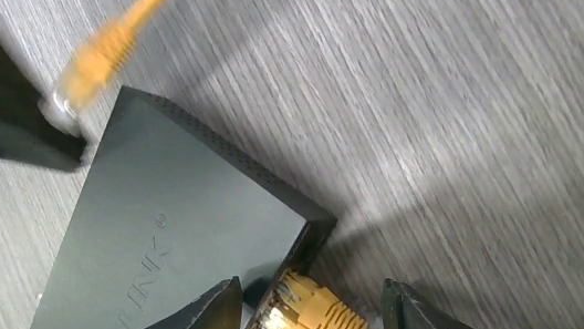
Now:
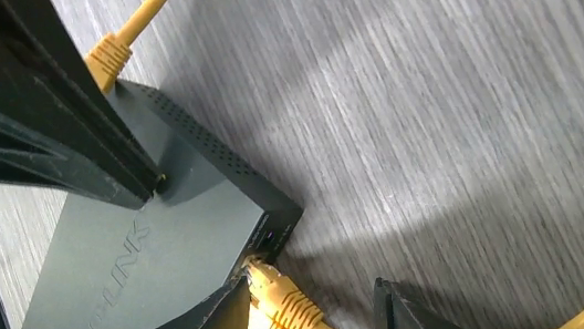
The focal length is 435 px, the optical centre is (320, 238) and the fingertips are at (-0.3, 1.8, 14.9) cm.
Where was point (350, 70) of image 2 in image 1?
[384, 73]
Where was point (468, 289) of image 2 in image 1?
[518, 290]
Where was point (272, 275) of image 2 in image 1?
[312, 288]
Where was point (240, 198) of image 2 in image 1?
[278, 206]
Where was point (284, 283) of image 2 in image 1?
[326, 294]
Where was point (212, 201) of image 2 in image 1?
[245, 211]
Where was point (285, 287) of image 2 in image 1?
[328, 299]
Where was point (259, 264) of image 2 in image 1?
[296, 276]
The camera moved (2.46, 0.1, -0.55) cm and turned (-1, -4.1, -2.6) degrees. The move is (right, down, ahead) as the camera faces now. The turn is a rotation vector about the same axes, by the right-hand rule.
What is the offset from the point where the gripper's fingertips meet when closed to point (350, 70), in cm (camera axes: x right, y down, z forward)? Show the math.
Match in image 1: (384, 73)
Lens distortion: small
Without the rotation = (384, 73) rotated by (1, 4.1, 2.6) degrees = (425, 66)
Shift in x = 425 - 350 = 75 px
Pixels from centre = 425 - 320 = 105 px
Depth = (focal length · move right - pixels from centre · move ahead) / shift = (435 · 2.46 - 105 · (-0.55)) / 75 = (1070.1 - (-57.75)) / 75 = 1127.85 / 75 = 15.0 cm
Right of the camera = (x - centre x) · depth / focal length = (350 - 320) · 15.0 / 435 = 1.0 cm
Down from the camera = (y - centre y) · depth / focal length = (70 - 238) · 15.0 / 435 = -5.8 cm
From the fingertips = (right, down, depth) - fingertips = (1.0, -5.8, 15.0) - (-0.3, 1.8, 14.9) = (1.3, -7.6, 0.1) cm
Between the fingers? no
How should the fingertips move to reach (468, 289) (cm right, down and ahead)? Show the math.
Match in image 1: (518, 290)
Lens distortion: small
Without the rotation = (518, 290) rotated by (1, 4.1, 2.6) degrees = (554, 294)
Shift in x = 554 - 468 = 86 px
Pixels from centre = 554 - 320 = 234 px
Depth = (focal length · move right - pixels from centre · move ahead) / shift = (435 · 2.46 - 234 · (-0.55)) / 86 = (1070.1 - (-128.7)) / 86 = 1198.8 / 86 = 13.9 cm
Right of the camera = (x - centre x) · depth / focal length = (468 - 320) · 13.9 / 435 = 4.7 cm
Down from the camera = (y - centre y) · depth / focal length = (289 - 238) · 13.9 / 435 = 1.6 cm
From the fingertips = (right, down, depth) - fingertips = (4.7, 1.6, 13.9) - (-0.3, 1.8, 14.9) = (5.0, -0.2, -1.0) cm
Between the fingers? no
